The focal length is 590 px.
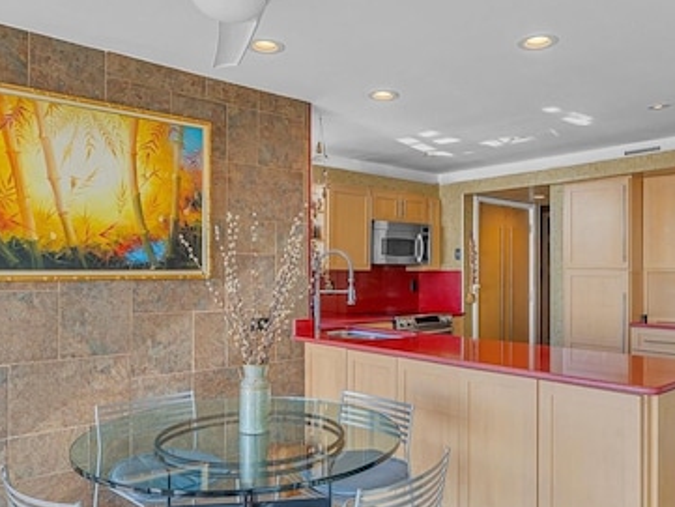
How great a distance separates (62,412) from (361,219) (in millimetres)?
3220

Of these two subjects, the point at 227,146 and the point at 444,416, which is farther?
the point at 227,146

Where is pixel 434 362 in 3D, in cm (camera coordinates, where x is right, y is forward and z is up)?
(49, 290, -55)

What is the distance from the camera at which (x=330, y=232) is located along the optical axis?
17.3ft

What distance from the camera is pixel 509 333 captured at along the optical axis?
6581 millimetres

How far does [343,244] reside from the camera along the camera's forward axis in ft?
17.7

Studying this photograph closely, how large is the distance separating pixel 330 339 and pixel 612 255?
9.28 ft

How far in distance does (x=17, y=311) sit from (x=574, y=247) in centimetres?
444

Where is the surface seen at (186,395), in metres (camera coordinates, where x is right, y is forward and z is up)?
(-0.74, 2.89, -0.70)

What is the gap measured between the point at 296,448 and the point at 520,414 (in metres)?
1.06

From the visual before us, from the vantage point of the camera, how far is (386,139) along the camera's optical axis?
4945 millimetres

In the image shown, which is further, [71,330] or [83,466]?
[71,330]

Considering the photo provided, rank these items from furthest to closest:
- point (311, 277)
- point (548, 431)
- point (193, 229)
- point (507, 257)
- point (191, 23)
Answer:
point (507, 257), point (311, 277), point (193, 229), point (191, 23), point (548, 431)

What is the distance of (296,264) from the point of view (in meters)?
3.85

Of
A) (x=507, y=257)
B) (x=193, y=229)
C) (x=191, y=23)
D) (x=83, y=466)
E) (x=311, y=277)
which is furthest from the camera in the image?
(x=507, y=257)

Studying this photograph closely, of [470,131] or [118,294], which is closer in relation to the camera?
[118,294]

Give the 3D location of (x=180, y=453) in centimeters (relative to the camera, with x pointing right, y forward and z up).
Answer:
(-55, 205, -71)

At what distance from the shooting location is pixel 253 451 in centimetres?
204

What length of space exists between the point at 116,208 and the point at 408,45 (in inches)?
67.6

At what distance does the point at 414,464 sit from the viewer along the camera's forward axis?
10.1 feet

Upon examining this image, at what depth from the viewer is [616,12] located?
2540mm

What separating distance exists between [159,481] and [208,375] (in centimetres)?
166

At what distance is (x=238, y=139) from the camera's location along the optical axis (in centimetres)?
368
